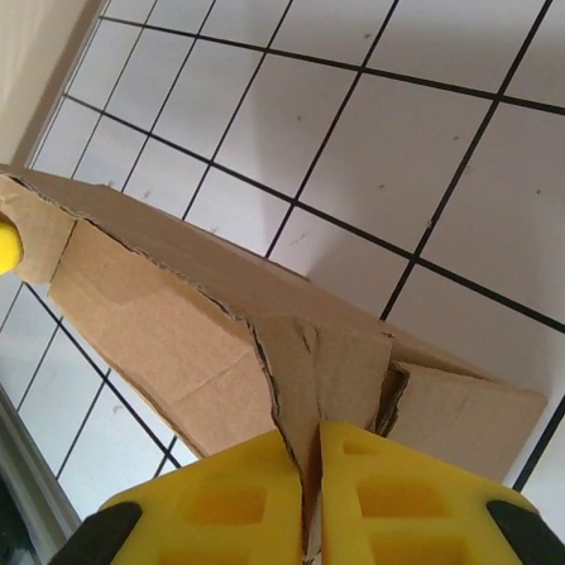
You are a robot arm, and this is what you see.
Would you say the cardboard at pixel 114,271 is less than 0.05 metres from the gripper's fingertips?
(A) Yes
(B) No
B

